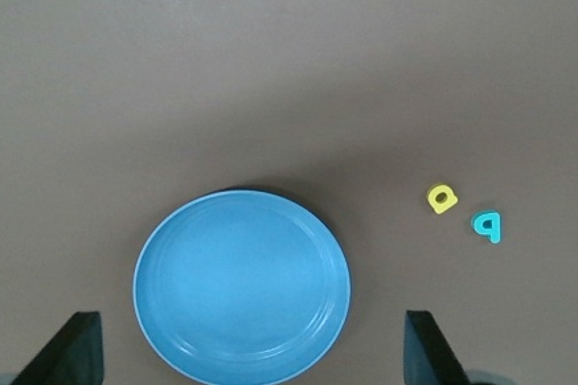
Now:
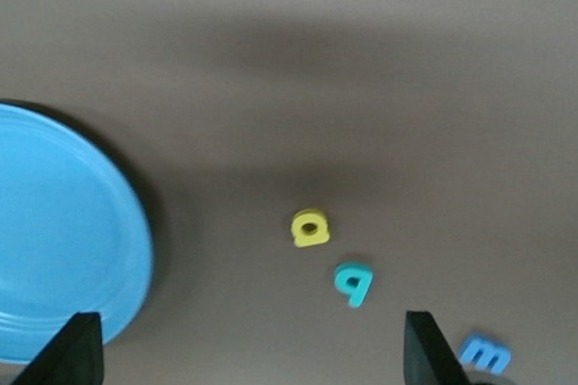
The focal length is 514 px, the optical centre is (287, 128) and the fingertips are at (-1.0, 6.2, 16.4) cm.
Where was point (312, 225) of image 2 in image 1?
[442, 194]
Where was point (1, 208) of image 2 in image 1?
[228, 271]
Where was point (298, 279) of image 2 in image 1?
[448, 237]
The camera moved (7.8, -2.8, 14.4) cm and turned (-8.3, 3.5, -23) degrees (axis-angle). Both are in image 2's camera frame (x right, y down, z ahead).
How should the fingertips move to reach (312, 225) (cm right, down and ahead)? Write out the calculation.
Match in image 1: (442, 194)
Lens distortion: small
Corrected for the turn = (442, 194) rotated by (8.3, -3.5, 23) degrees = (385, 168)
Parallax in x = 385 - 312 = 73 px
Pixels from centre = 385 - 287 = 98 px
Depth = (focal length * move right - pixels from centre * move ahead) / parallax = (514 * 7.8 - 98 * 14.4) / 73 = (4009.2 - 1411.2) / 73 = 2598 / 73 = 35.6 cm
Right of the camera = (x - centre x) * depth / focal length = (312 - 287) * 35.6 / 514 = 1.7 cm
Down from the camera = (y - centre y) * depth / focal length = (225 - 128) * 35.6 / 514 = 6.7 cm
From the fingertips = (right, down, depth) - fingertips = (1.7, 6.7, 35.6) - (-1.0, 6.2, 16.4) = (2.7, 0.5, 19.2) cm
Between the fingers? no
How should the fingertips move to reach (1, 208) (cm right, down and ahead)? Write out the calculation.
Match in image 1: (228, 271)
Lens distortion: small
Corrected for the turn = (228, 271) rotated by (8.3, -3.5, 23) degrees = (162, 157)
Parallax in x = 162 - 1 = 161 px
Pixels from centre = 162 - 287 = -125 px
Depth = (focal length * move right - pixels from centre * move ahead) / parallax = (514 * 7.8 - (-125) * 14.4) / 161 = (4009.2 - (-1800)) / 161 = 5809.2 / 161 = 36.1 cm
Right of the camera = (x - centre x) * depth / focal length = (1 - 287) * 36.1 / 514 = -20.1 cm
Down from the camera = (y - centre y) * depth / focal length = (208 - 128) * 36.1 / 514 = 5.6 cm
From the fingertips = (right, down, depth) - fingertips = (-20.1, 5.6, 36.1) - (-1.0, 6.2, 16.4) = (-19.1, -0.6, 19.7) cm
Between the fingers? no
